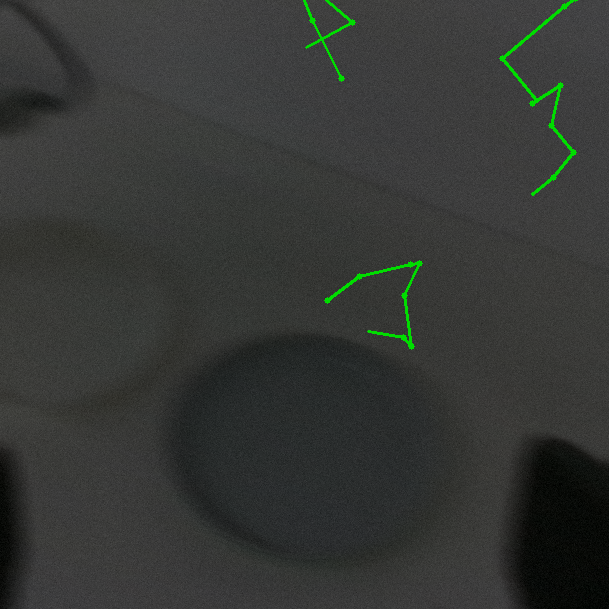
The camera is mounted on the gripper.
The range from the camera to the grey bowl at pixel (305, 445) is 56.3cm.
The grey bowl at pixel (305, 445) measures 18.4cm across.
